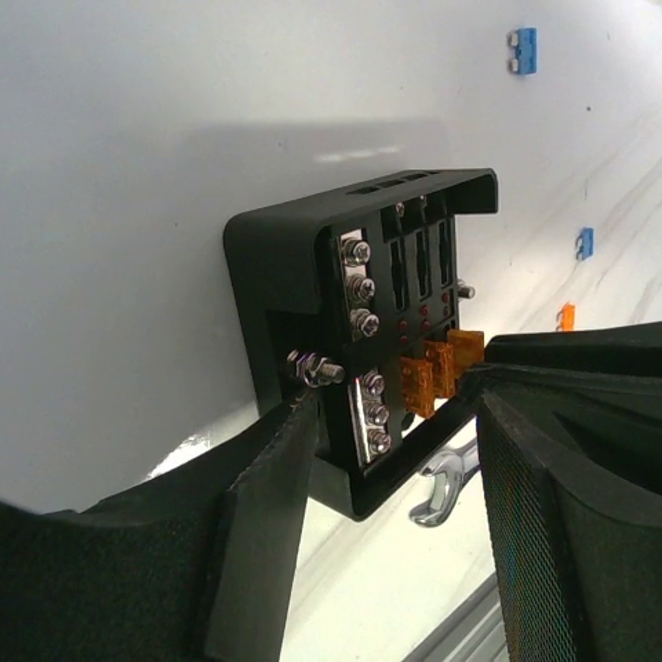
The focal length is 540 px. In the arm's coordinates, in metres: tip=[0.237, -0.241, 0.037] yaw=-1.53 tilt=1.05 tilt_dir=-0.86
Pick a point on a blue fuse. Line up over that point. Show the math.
Blue fuse: at (523, 40)
Where the gripper would land: (367, 396)
Gap right in the image ≈ 0.137 m
Gap up in the image ≈ 0.114 m
Image right, in the arm's axes = (cos(yaw), sin(yaw)) = (cos(-1.53), sin(-1.53)) = (0.041, -0.999)
Image up, in the arm's axes = (-sin(yaw), cos(yaw)) = (0.999, 0.041)
Move = gap right · image right + gap up · image up = 0.137 · (0.041, -0.999) + 0.114 · (0.999, 0.041) = (0.120, -0.132) m
New position = tip + move = (0.237, -0.241) + (0.120, -0.132) = (0.357, -0.373) m
Length of the move = √(0.120² + (-0.132)²) = 0.178 m
Lined up already (within 0.02 m)? 0.178 ≥ 0.02, so no
